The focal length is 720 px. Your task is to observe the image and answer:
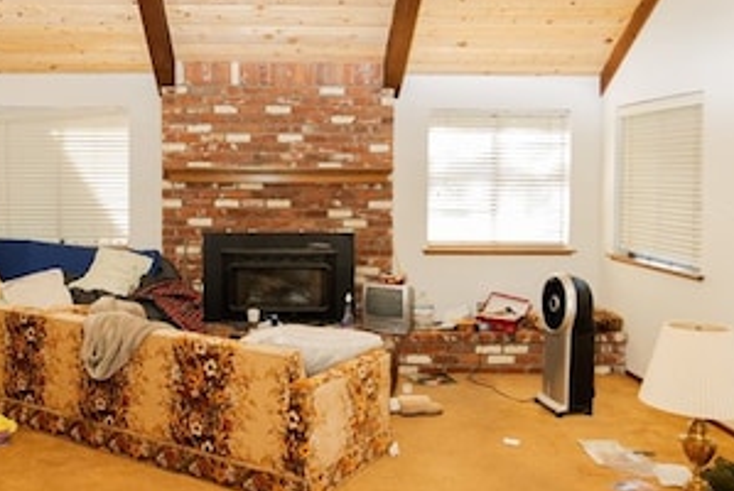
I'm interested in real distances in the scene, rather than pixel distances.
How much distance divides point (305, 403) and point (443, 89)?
3808 mm

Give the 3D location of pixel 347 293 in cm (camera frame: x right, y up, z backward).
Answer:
(-20, -38, -598)

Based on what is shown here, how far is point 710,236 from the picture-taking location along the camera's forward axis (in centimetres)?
491

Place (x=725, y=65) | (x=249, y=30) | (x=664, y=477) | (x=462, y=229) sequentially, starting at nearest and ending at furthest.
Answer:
(x=664, y=477) < (x=725, y=65) < (x=249, y=30) < (x=462, y=229)

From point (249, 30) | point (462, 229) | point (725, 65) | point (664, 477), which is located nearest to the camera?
point (664, 477)

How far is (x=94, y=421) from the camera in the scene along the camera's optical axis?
12.9 feet

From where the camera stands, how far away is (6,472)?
3607 mm

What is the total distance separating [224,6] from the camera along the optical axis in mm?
5246

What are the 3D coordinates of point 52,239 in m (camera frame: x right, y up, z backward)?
(-2.87, 0.06, -6.19)

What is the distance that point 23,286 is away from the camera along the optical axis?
5.49 m

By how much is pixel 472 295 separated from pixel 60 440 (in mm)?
3737

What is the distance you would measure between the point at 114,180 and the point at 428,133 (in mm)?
2840

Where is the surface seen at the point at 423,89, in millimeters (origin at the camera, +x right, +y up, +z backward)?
(466, 1390, -6338)

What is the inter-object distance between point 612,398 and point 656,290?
0.89 meters

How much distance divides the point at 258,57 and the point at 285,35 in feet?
1.26

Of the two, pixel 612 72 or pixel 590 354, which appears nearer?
pixel 590 354

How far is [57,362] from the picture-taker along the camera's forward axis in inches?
159

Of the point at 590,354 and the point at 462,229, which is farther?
the point at 462,229

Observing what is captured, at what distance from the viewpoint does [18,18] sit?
206 inches

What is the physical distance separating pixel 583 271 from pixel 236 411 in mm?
4072

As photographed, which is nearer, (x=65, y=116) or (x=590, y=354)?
(x=590, y=354)

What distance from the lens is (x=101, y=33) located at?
17.9ft

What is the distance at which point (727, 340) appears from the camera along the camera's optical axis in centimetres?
327
